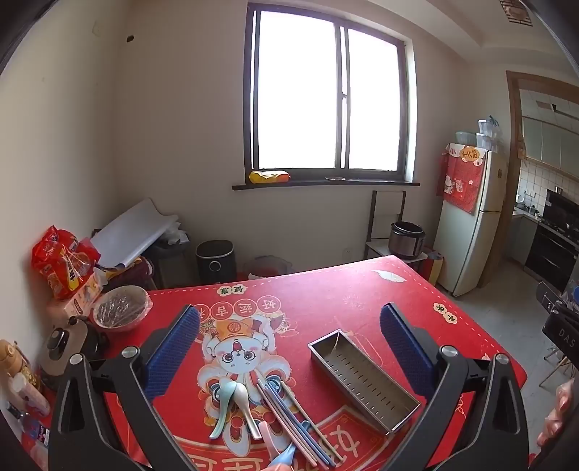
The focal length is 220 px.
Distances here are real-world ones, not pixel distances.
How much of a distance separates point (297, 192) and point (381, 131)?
0.947m

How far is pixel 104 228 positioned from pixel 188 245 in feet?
1.590

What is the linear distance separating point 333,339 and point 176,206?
1.197 metres

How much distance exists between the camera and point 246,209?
4.584 ft

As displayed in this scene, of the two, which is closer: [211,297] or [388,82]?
[211,297]

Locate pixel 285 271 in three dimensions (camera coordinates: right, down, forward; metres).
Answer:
(-0.016, 0.199, 1.475)

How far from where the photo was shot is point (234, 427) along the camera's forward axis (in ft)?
1.013

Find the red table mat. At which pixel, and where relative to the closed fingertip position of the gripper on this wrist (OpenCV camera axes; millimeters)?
(344, 290), offset (191, 131, 591)

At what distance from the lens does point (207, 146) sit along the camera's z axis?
3.888 ft

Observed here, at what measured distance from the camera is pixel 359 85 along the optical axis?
1367 mm

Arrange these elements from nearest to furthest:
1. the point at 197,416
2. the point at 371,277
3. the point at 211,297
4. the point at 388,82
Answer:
the point at 197,416 < the point at 211,297 < the point at 371,277 < the point at 388,82

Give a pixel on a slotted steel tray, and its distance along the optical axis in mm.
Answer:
[362, 377], 416 mm

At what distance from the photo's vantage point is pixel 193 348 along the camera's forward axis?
19.20 inches

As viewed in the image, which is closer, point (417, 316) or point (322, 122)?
point (417, 316)

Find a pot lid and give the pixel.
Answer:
[63,344]

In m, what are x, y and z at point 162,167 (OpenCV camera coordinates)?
(-0.758, -0.444, 1.145)

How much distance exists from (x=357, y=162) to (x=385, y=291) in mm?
1255

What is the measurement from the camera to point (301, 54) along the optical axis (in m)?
1.159

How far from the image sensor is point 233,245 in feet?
4.376

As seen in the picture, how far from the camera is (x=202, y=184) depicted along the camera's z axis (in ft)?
4.138

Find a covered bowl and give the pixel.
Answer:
(121, 308)
